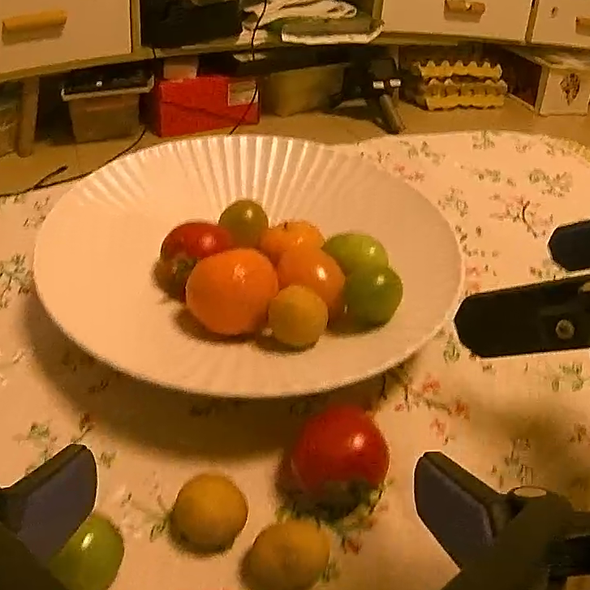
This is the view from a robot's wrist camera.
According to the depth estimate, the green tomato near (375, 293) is 26.1 centimeters from the camera.
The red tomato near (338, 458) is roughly 3.7 centimeters across.
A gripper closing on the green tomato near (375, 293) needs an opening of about 2.6 centimeters.
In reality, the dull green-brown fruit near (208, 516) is 2.6 centimeters wide.
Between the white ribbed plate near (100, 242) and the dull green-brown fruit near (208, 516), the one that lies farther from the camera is the white ribbed plate.
